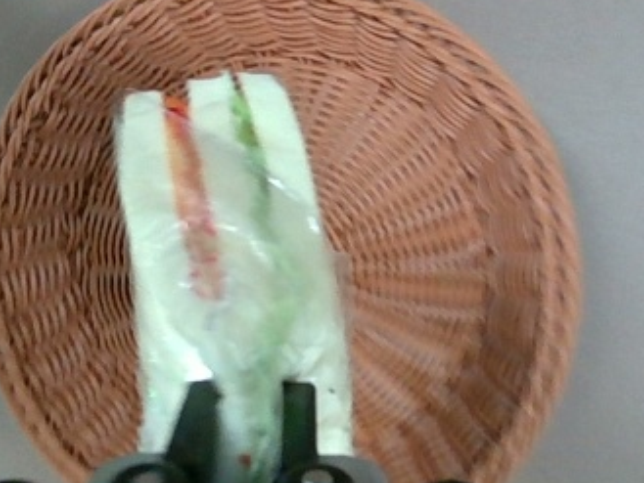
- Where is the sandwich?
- The wrapped sandwich is in the round wicker basket, between the gripper's fingers.
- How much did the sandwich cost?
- Can't tell from the photo.
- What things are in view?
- A wrapped sandwich, a brown wicker basket, a grey surface and the dark fingers of a gripper are in view.
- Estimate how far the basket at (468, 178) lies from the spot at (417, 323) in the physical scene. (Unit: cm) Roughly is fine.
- 8cm
